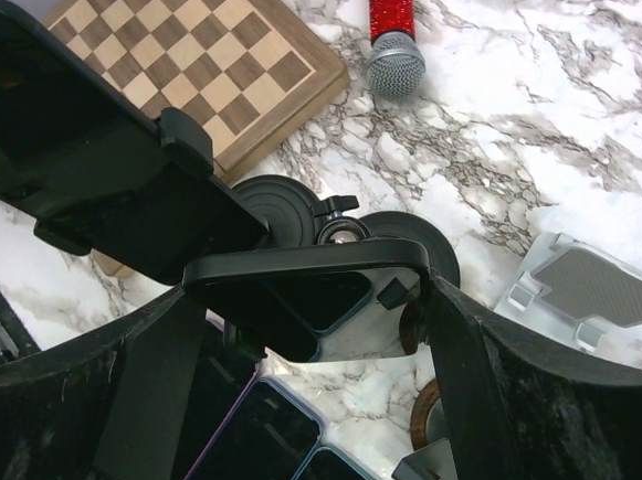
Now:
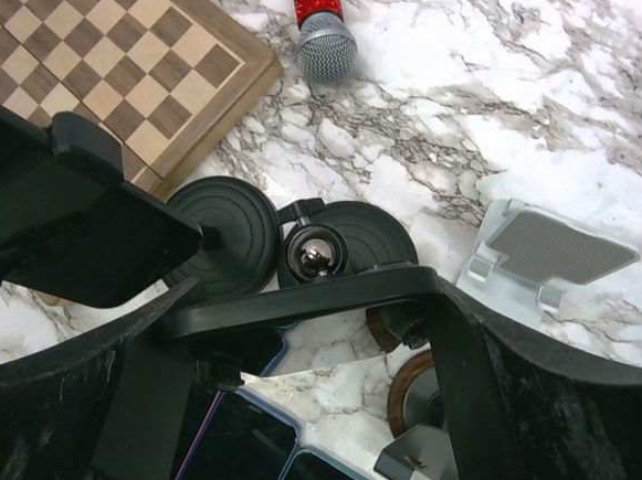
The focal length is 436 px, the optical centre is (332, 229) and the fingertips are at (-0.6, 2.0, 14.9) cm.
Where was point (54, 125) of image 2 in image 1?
[162, 118]
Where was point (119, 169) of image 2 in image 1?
[208, 163]
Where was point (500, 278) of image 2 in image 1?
[539, 309]
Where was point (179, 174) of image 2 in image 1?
[240, 169]
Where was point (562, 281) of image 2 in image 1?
[604, 321]
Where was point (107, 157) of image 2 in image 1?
[202, 151]
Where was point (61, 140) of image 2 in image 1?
[168, 133]
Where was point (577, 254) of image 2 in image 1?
[623, 296]
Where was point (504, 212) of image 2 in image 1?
[551, 245]
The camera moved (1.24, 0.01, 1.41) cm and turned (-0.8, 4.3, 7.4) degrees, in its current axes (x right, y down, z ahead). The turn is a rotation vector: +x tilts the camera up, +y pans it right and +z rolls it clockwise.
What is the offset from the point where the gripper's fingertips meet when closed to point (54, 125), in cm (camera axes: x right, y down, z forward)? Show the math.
In image 1: (162, 118)
Lens distortion: small
With the camera's turn undone = (162, 118) rotated by (0.8, -4.3, -7.4) degrees = (109, 133)
Parallax in x = 109 - 54 = 55 px
Pixels from centre = 109 - 332 = -223 px
Depth = (focal length * move right - pixels from centre * move ahead) / parallax = (436 * 1.24 - (-223) * 1.41) / 55 = (540.64 - (-314.43)) / 55 = 855.07 / 55 = 15.5 cm
Right of the camera ≈ -10.0 cm
Down from the camera ≈ -3.8 cm
From the fingertips = (right, down, depth) - fingertips = (-10.0, -3.8, 15.5) - (-0.6, 2.0, 14.9) = (-9.4, -5.8, 0.6) cm
Would the fingertips close on that exact spot? no
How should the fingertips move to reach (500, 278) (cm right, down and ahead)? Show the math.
In image 1: (539, 309)
Lens distortion: small
With the camera's turn undone = (539, 309) rotated by (0.8, -4.3, -7.4) degrees = (508, 276)
Parallax in x = 508 - 500 = 8 px, too small to triangulate
Depth ≈ 33.0 cm
Right of the camera = (x - centre x) * depth / focal length = (500 - 332) * 33.0 / 436 = 12.7 cm
Down from the camera = (y - centre y) * depth / focal length = (278 - 229) * 33.0 / 436 = 3.7 cm
From the fingertips = (right, down, depth) - fingertips = (12.7, 3.7, 33.0) - (-0.6, 2.0, 14.9) = (13.3, 1.7, 18.1) cm
Would the fingertips close on that exact spot? no
